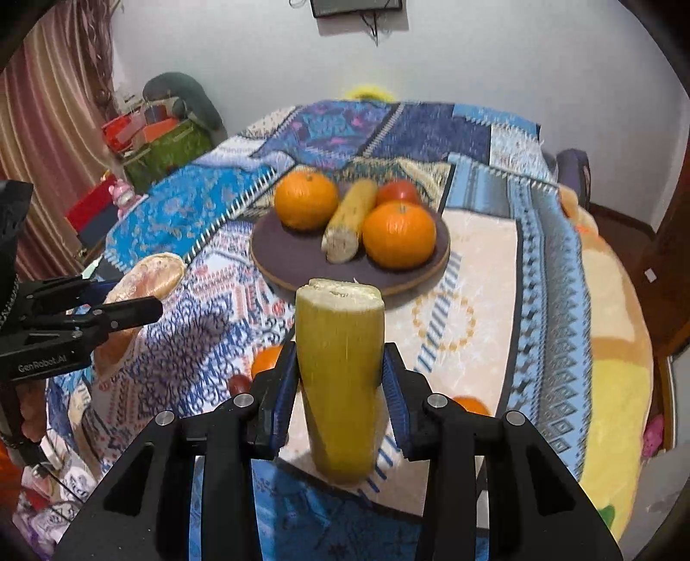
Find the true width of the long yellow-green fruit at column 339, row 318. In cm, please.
3.2
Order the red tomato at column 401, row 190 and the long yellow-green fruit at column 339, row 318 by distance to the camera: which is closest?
long yellow-green fruit
